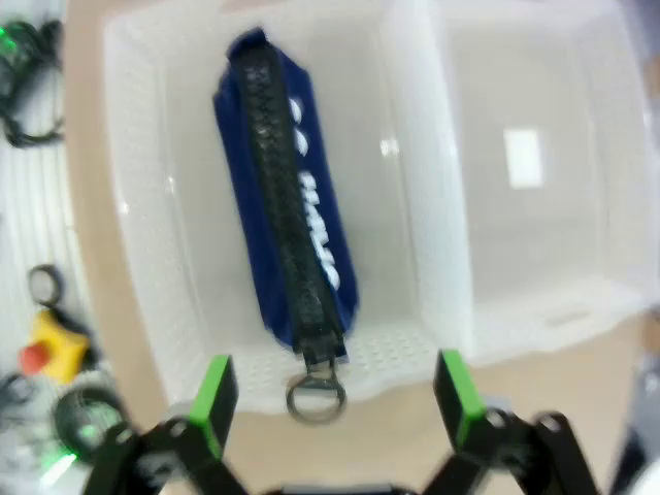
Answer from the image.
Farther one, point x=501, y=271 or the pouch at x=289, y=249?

point x=501, y=271

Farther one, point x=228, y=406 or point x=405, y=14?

point x=405, y=14

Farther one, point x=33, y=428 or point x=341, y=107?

point x=33, y=428

